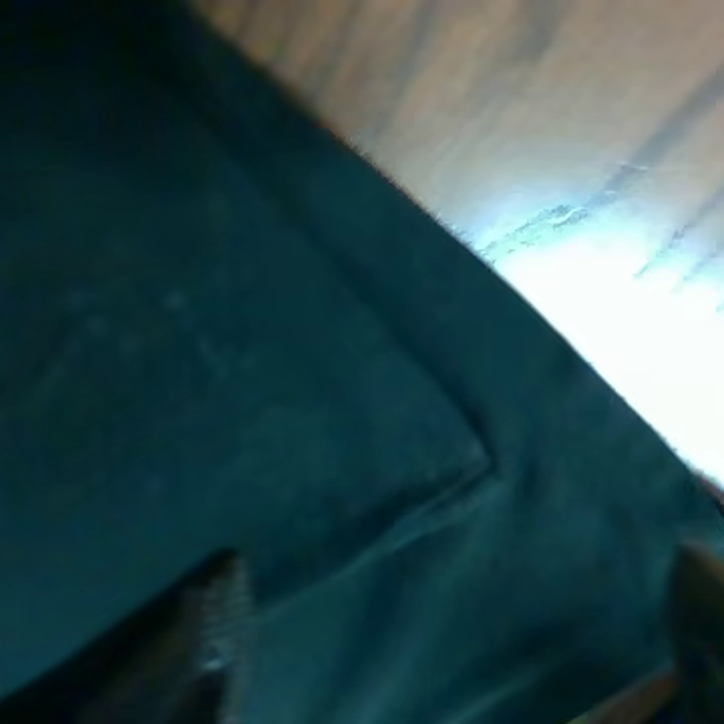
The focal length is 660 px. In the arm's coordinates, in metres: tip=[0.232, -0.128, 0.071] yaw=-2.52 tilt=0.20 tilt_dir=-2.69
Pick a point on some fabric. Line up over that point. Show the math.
Fabric: at (173, 358)
Spot straight below the gripper: (389, 355)
Offset right in the picture ≈ -0.052 m
Offset up in the picture ≈ 0.003 m
Picture right, in the arm's axes = (cos(yaw), sin(yaw)) = (cos(-2.52), sin(-2.52)) = (-0.813, -0.582)
Picture up, in the arm's axes = (-sin(yaw), cos(yaw)) = (0.582, -0.813)
Move = offset right × picture right + offset up × picture up = -0.052 × (-0.813, -0.582) + 0.003 × (0.582, -0.813) = (0.044, 0.028) m
Target = tip + move = (0.232, -0.128) + (0.044, 0.028) = (0.276, -0.100) m
Distance to move = √(0.044² + 0.028²) = 0.052 m
Lined up before moving (within 0.02 m)? 0.052 ≥ 0.02, so no
